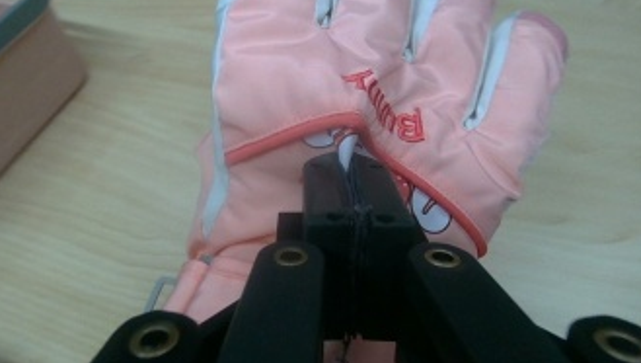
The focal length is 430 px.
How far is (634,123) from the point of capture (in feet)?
0.995

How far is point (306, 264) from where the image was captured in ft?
0.232

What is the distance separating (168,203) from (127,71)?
151 millimetres

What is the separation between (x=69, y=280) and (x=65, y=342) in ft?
0.128

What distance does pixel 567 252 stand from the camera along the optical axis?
0.255 metres

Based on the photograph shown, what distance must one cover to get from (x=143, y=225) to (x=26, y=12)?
16.9 cm

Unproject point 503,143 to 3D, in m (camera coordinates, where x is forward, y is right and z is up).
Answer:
(0.134, 0.057, 0.012)

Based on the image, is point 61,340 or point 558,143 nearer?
point 61,340

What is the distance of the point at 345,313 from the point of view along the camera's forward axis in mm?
83

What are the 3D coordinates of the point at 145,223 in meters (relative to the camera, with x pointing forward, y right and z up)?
(0.279, -0.118, -0.028)

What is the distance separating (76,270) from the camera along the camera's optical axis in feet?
0.861

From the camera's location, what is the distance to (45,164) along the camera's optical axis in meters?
0.310

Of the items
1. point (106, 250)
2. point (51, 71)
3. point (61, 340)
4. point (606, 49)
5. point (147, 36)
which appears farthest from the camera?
point (147, 36)

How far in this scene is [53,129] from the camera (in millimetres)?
329

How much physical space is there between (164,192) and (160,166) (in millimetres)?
23

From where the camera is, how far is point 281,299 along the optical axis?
0.062 m

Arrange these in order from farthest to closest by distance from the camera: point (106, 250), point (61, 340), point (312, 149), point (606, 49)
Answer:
point (606, 49), point (106, 250), point (61, 340), point (312, 149)

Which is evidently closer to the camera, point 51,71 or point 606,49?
point 51,71

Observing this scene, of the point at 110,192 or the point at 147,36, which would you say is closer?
the point at 110,192

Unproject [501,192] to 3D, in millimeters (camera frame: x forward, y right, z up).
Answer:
(129, 54, -3)

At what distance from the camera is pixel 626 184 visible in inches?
10.94

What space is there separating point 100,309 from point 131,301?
1.9 cm
